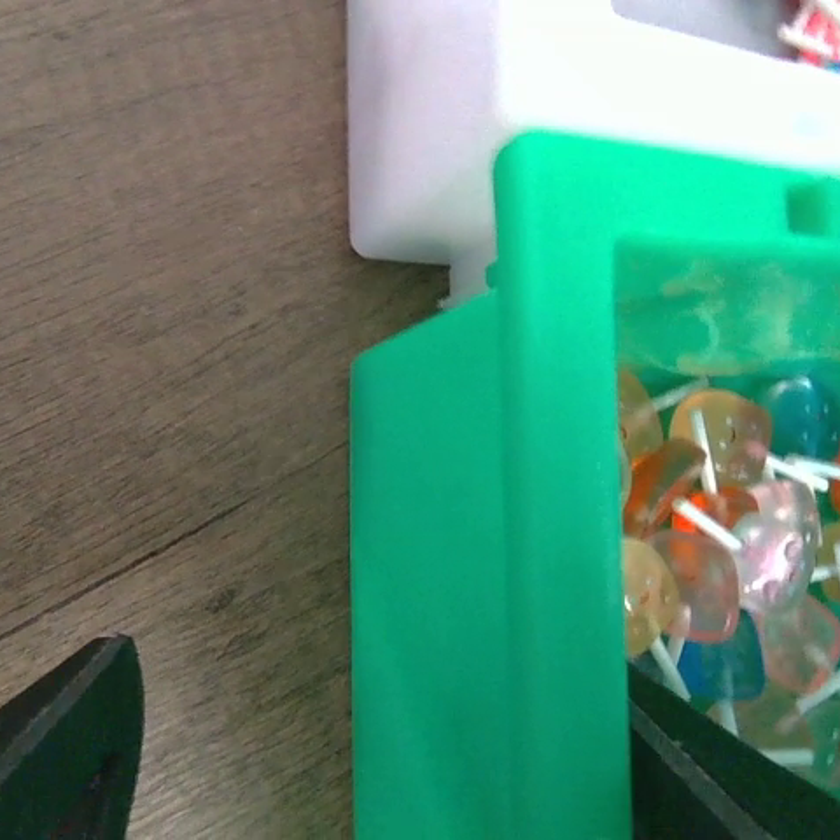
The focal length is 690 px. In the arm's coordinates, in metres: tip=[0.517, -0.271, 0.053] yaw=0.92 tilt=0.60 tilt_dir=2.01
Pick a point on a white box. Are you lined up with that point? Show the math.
White box: pixel (454, 77)
Where the gripper would land, going straight down: (281, 623)
Error right in the image ≈ 0.015 m
Error up in the image ≈ 0.084 m
Image right, in the arm's axes = (cos(yaw), sin(yaw)) = (cos(0.92), sin(0.92)) = (0.606, 0.796)
Image up, in the arm's axes = (-sin(yaw), cos(yaw)) = (-0.796, 0.606)
Move = error right × image right + error up × image up = 0.015 × (0.606, 0.796) + 0.084 × (-0.796, 0.606) = (-0.058, 0.063) m
New position = tip + move = (0.517, -0.271) + (-0.058, 0.063) = (0.459, -0.208) m
Distance to move = √((-0.058)² + 0.063²) = 0.086 m
Lined up (within 0.02 m)? 0.086 ≥ 0.02, so no
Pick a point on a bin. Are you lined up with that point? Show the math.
Bin: pixel (671, 263)
Where the gripper would land, going straight down: (281, 623)
Error right in the image ≈ 0.033 m
Error up in the image ≈ 0.053 m
Image right, in the arm's axes = (cos(yaw), sin(yaw)) = (cos(0.92), sin(0.92)) = (0.606, 0.796)
Image up, in the arm's axes = (-sin(yaw), cos(yaw)) = (-0.796, 0.606)
Move = error right × image right + error up × image up = 0.033 × (0.606, 0.796) + 0.053 × (-0.796, 0.606) = (-0.022, 0.058) m
New position = tip + move = (0.517, -0.271) + (-0.022, 0.058) = (0.495, -0.213) m
Distance to move = √((-0.022)² + 0.058²) = 0.062 m
Lined up (within 0.02 m)? 0.062 ≥ 0.02, so no
